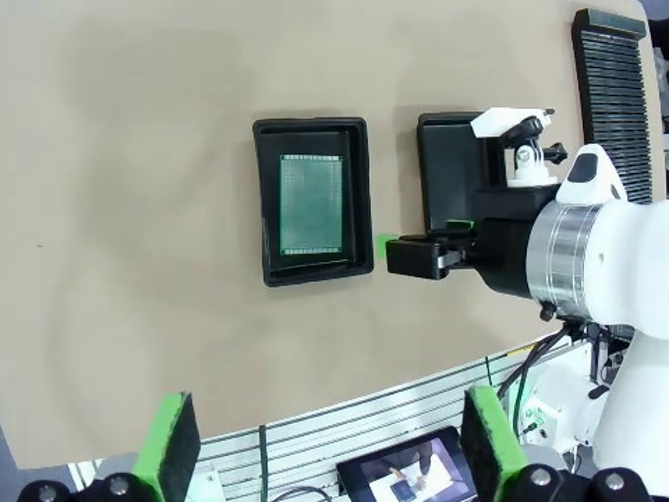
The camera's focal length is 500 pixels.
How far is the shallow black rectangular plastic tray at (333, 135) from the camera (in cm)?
59.1
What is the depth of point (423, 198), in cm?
66.3
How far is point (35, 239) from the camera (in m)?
0.499
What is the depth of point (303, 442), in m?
0.802
